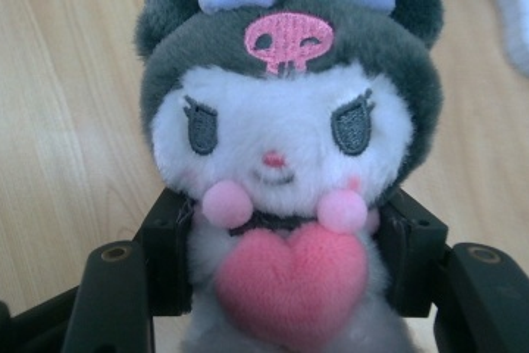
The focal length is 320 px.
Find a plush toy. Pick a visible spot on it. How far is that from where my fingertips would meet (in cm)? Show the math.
Where the fingertips would meet: at (274, 194), depth ≈ 11.2 cm
Plush toy: at (291, 96), depth ≈ 7.2 cm
Ahead = object depth − fingertip depth = 7.2 − 11.2 = -4.0 cm
Right of the fingertips ≈ 0.1 cm
Down from the fingertips ≈ -2.4 cm
Total distance = √(ahead² + right² + down²) = √((-4.0)² + 0.1² + (-2.4)²) = 4.7 cm
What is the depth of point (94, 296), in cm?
5.6
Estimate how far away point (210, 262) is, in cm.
7.7
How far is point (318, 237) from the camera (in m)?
0.073
